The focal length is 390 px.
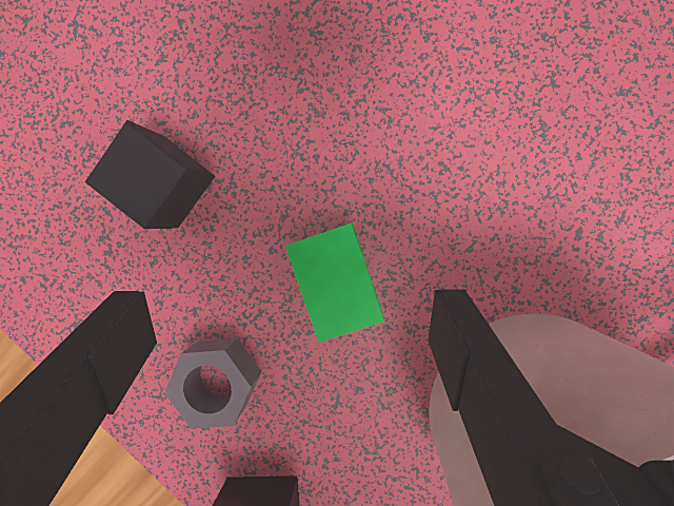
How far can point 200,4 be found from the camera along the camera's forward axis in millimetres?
165

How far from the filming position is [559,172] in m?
0.160

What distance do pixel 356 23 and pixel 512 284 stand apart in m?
0.127

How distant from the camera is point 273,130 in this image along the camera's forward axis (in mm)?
167

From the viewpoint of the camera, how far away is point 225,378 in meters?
0.177

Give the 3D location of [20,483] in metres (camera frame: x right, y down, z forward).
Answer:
(-0.049, 0.036, 0.060)

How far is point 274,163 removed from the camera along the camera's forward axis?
6.61 inches

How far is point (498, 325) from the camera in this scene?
0.525 ft

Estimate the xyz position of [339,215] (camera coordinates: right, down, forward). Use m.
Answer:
(0.001, -0.016, 0.168)

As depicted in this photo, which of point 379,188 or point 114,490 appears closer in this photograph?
point 379,188

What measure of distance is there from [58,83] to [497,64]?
190mm

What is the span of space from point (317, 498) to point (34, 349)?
0.149m

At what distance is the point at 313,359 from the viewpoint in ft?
0.569

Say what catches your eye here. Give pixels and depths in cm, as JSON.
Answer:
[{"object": "cube", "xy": [149, 178], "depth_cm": 14.3}, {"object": "block", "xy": [335, 283], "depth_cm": 14.7}, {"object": "nut", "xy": [197, 394], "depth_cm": 16.9}, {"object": "mug", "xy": [575, 393], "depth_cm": 9.8}]

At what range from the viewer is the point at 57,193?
0.578ft

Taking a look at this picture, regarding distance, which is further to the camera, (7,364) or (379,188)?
(7,364)

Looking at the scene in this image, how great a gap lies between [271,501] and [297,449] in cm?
2.2
